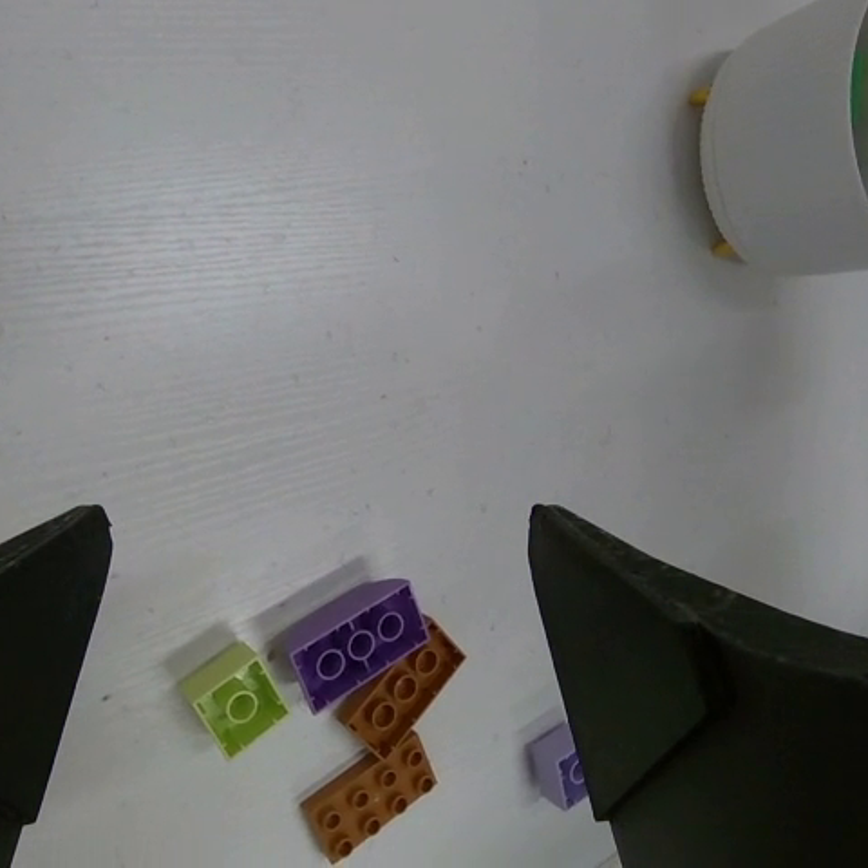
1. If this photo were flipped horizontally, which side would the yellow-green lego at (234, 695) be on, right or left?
Right.
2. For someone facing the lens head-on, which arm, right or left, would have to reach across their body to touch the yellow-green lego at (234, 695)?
Left.
